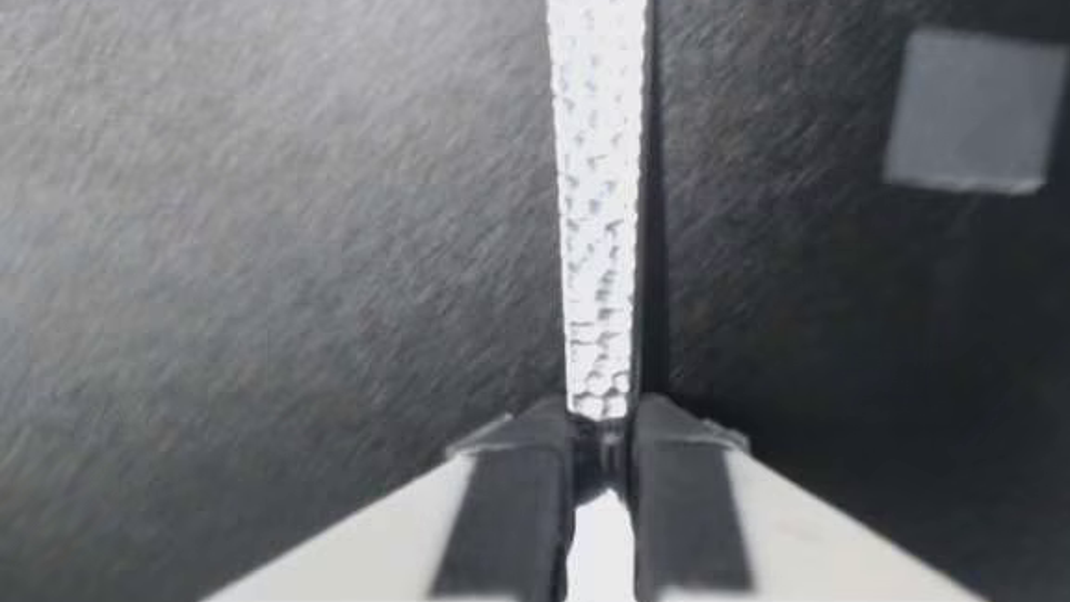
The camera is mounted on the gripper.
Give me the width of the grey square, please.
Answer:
Around 0.7 inches
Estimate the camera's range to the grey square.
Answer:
Around 5.1 inches
